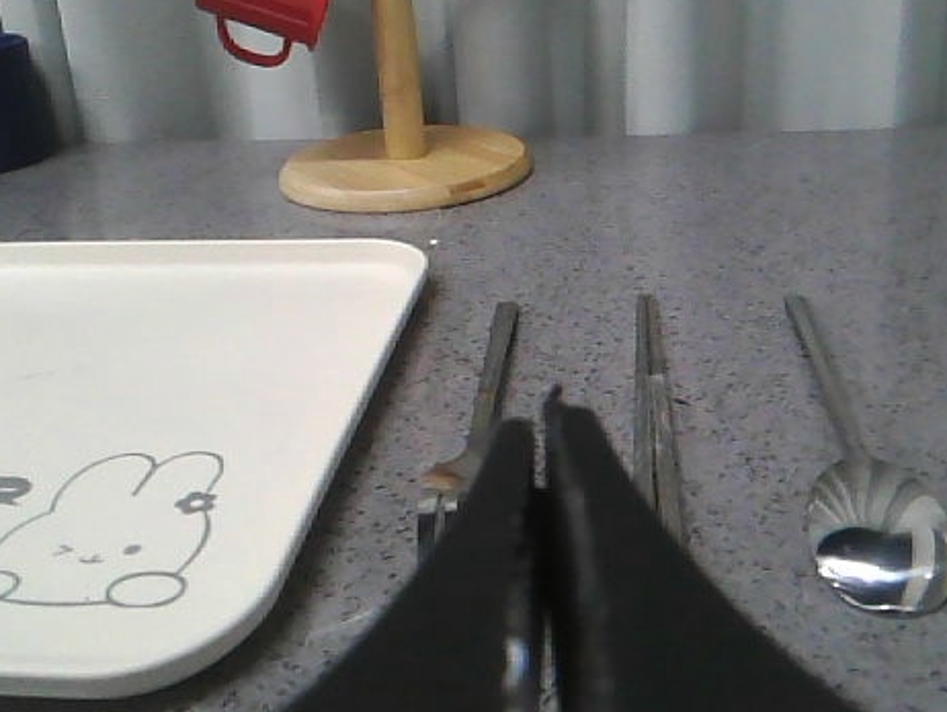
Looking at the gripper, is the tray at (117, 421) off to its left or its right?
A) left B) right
A
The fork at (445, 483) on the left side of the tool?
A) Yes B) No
A
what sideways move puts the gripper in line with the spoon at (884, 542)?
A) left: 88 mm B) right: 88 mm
B
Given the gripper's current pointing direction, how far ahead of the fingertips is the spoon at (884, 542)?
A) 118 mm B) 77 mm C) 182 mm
A
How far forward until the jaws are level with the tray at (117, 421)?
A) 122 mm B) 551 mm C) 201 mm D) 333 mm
C
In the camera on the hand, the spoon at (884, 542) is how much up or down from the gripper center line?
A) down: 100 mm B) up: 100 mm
A
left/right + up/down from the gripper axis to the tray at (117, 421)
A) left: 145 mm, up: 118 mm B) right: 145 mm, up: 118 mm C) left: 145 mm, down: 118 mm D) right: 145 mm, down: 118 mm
C
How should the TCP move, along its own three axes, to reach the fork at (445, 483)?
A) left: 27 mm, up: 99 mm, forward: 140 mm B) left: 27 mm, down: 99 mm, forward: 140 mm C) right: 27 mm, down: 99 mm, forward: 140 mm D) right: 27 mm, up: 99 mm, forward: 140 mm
B
